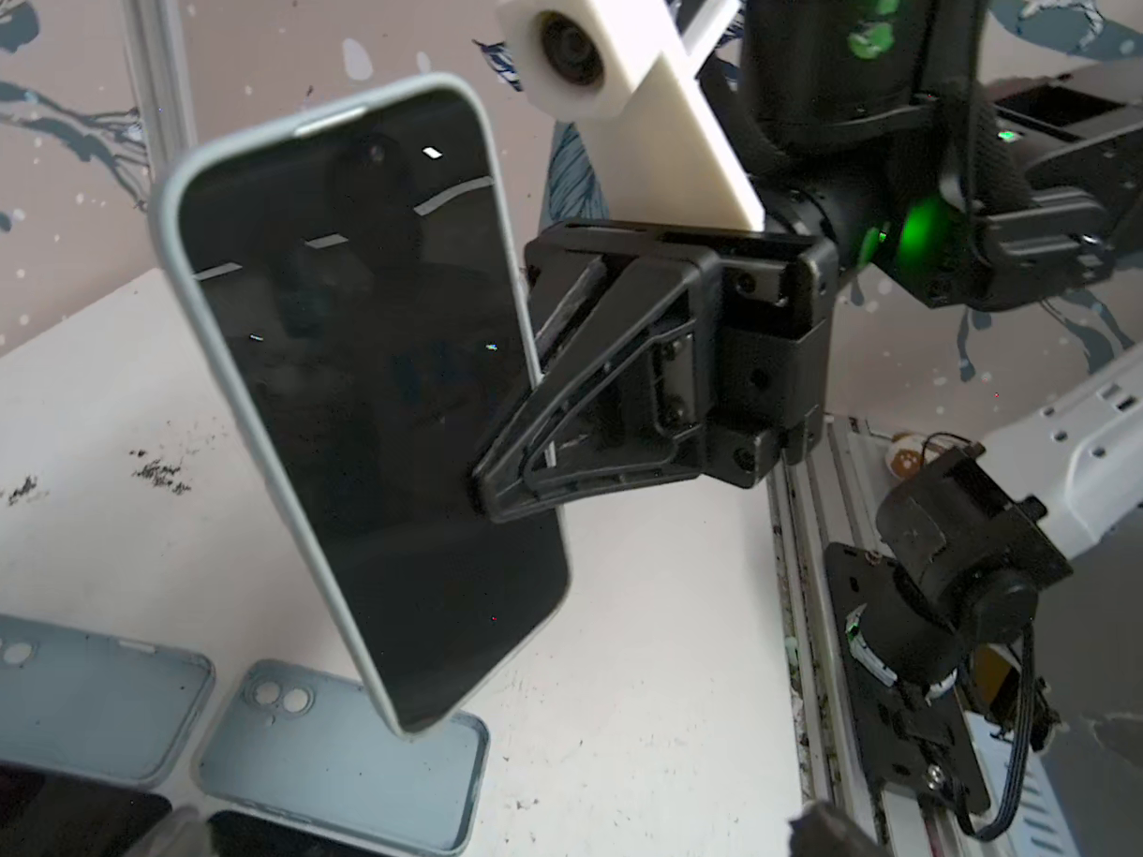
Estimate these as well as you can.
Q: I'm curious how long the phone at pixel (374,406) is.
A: 14.7 cm
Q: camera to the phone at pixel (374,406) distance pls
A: 14.1 cm
